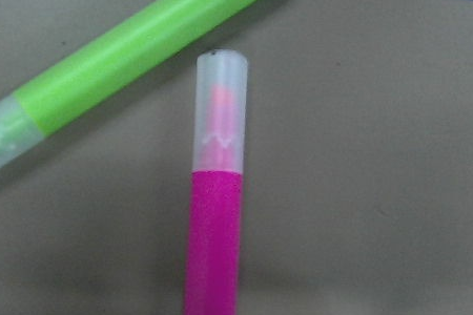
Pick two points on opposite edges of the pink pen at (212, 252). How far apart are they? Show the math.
Real span ~ 1.5 cm
Opposite edges: (187, 251), (238, 253)
Span in pixels = sqrt((238 - 187)**2 + (253 - 251)**2) = 51 px
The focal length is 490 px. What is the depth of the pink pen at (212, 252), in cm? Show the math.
Distance = focal length * real span / span in pixels = 490 * 1.5 / 51 = 14.4 cm
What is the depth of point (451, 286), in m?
0.165
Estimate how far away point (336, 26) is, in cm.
16.2
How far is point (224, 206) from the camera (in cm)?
14.5
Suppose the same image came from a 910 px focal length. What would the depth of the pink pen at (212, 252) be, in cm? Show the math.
Distance = focal length * real span / span in pixels = 910 * 1.5 / 51 = 26.8 cm
